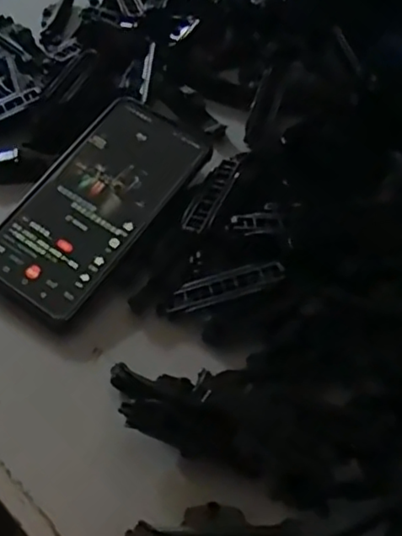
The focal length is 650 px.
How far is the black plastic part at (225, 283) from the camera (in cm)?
38.9
